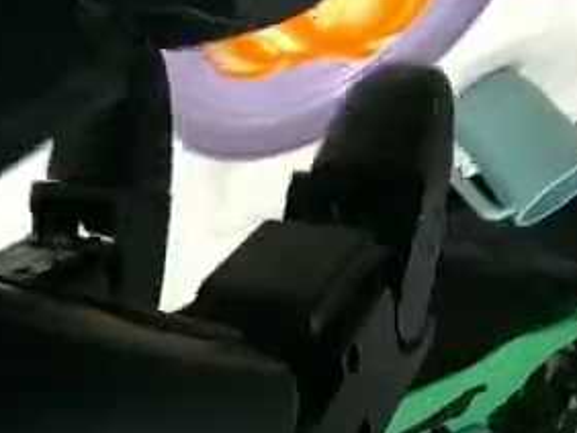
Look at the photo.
Does this frame include the mug? Yes or no? Yes
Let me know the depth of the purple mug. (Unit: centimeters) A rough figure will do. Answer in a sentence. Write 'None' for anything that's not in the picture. None
